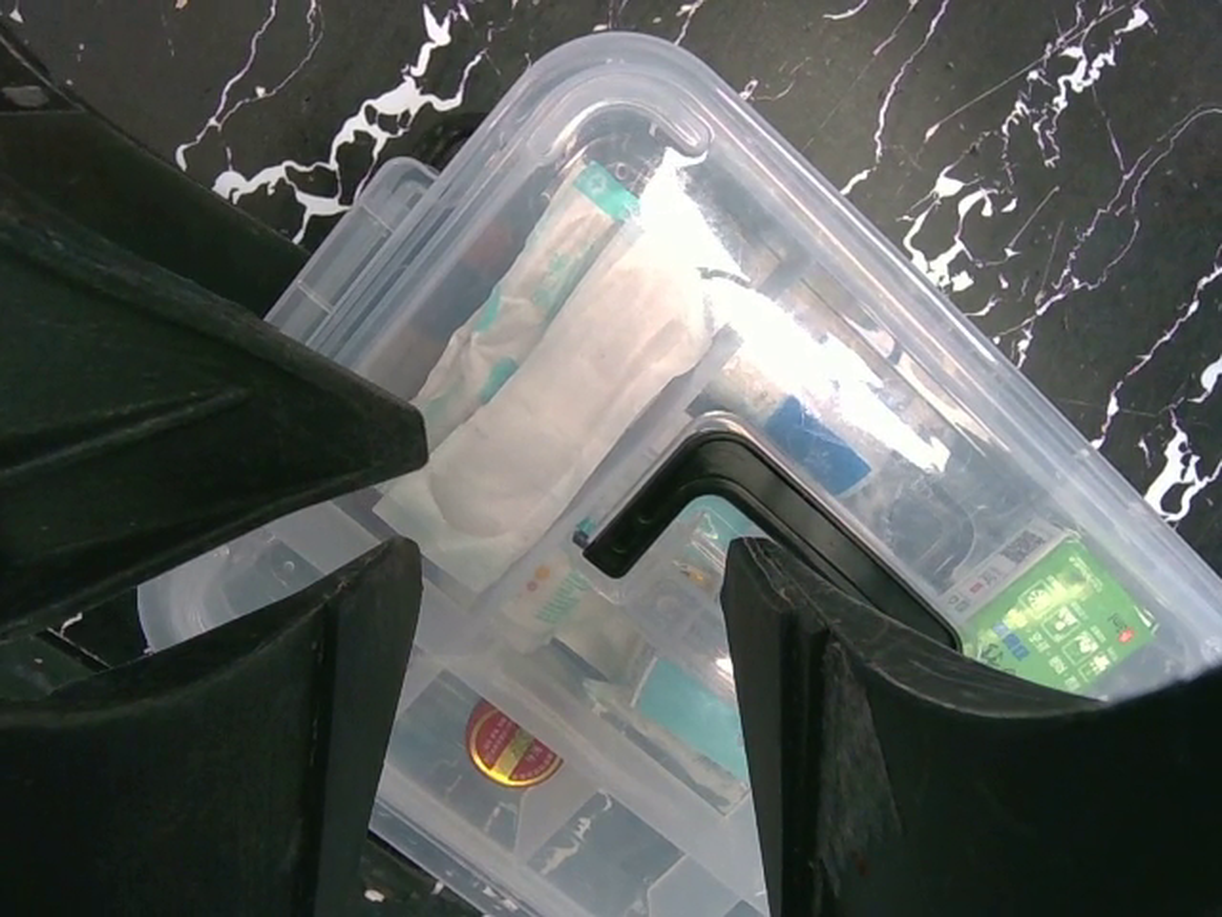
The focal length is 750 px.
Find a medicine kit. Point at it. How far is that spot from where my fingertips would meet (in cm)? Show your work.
Where the fingertips would meet: pixel (571, 550), depth ≈ 14.9 cm
Medicine kit: pixel (663, 354), depth ≈ 15.2 cm
Ahead = object depth − fingertip depth = 15.2 − 14.9 = 0.3 cm
Right of the fingertips ≈ 1.8 cm
Down from the fingertips ≈ -3.9 cm
Distance = √(ahead² + right² + down²) = √(0.3² + 1.8² + (-3.9)²) = 4.3 cm
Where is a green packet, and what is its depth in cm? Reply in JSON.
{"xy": [1062, 625], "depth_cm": 16.5}
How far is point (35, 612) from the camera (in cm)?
10.6
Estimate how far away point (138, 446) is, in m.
0.111
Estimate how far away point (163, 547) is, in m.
0.118
